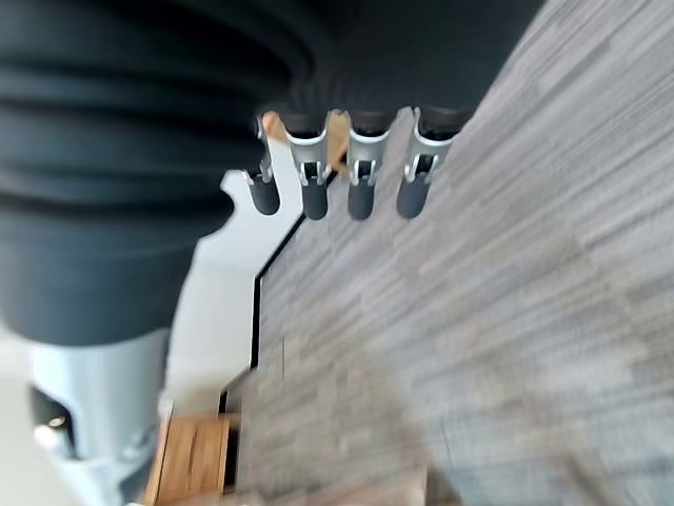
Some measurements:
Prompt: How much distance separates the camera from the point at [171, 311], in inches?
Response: 3.7 in

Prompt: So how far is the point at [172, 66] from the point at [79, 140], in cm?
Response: 1.8 cm

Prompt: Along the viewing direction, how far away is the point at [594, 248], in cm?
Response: 61.5 cm

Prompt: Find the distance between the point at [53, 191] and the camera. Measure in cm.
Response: 5.4 cm

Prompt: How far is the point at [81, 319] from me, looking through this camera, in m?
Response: 0.080 m

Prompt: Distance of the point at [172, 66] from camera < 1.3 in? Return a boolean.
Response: false

